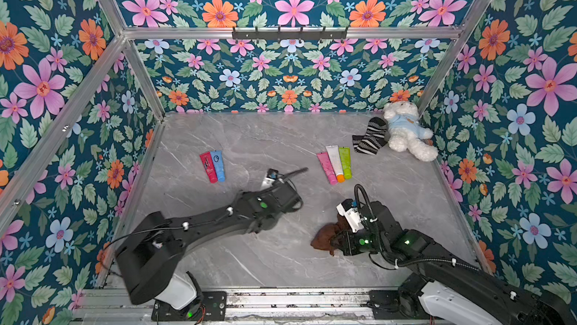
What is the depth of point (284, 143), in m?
1.116
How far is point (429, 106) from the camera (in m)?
1.176
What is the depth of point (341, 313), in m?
0.739
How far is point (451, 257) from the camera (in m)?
0.547
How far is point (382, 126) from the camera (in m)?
1.154
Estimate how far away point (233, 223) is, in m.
0.530
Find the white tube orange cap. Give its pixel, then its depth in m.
(334, 154), 1.062 m
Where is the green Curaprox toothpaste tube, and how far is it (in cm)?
(345, 152), 108.2 cm
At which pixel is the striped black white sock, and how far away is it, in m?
(377, 135), 1.118 m
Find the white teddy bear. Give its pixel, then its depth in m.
(406, 133), 1.046 m
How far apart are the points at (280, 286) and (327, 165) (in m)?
0.448
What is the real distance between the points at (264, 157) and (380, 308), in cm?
61.5
